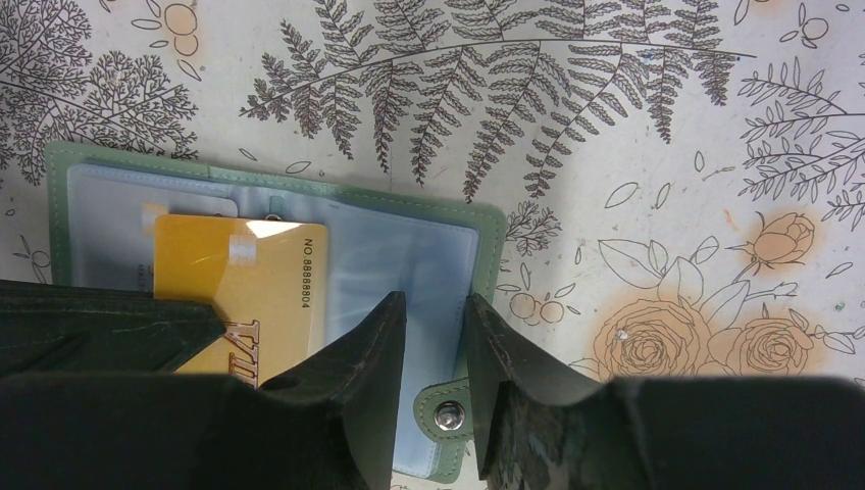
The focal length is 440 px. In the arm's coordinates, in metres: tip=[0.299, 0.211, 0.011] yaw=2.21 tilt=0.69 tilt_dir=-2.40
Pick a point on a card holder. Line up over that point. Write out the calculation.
Card holder: at (489, 228)
Where the gripper would land: (436, 298)
Error right in the picture ≈ 0.018 m
Error up in the picture ≈ 0.024 m
Picture right, in the arm's axes = (cos(yaw), sin(yaw)) = (cos(2.21), sin(2.21)) = (-0.597, 0.803)
Picture up, in the arm's axes = (-sin(yaw), cos(yaw)) = (-0.803, -0.597)
Move = error right × picture right + error up × picture up = 0.018 × (-0.597, 0.803) + 0.024 × (-0.803, -0.597) = (-0.030, 0.000) m
Target = tip + move = (0.299, 0.211) + (-0.030, 0.000) = (0.269, 0.211) m
Distance to move = √((-0.030)² + 0.000²) = 0.030 m
Lined up before the move (within 0.02 m)? 0.030 ≥ 0.02, so no
